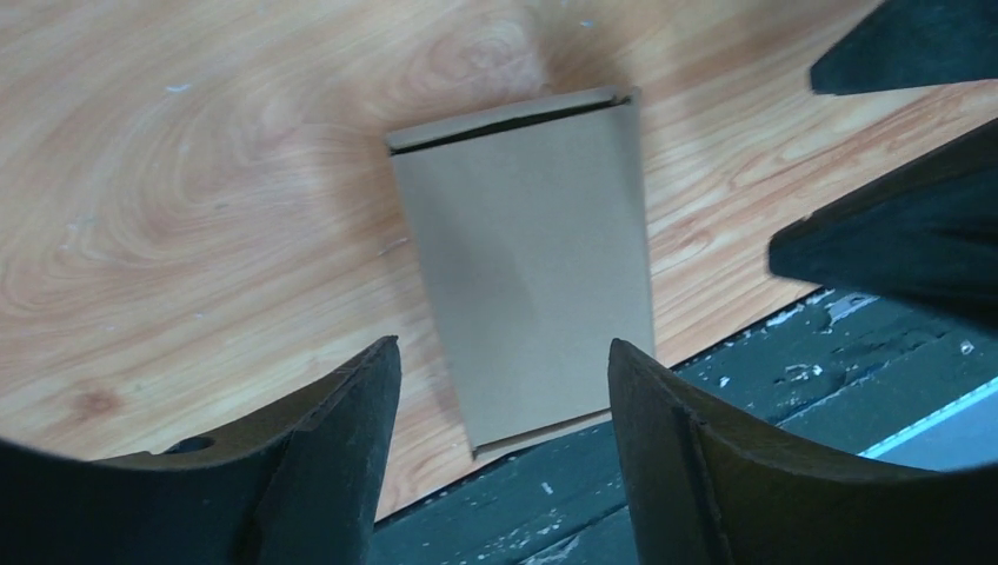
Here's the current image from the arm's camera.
* **breadth of the brown paper box:** 84 millimetres
* **the brown paper box depth from viewpoint:** 174 millimetres
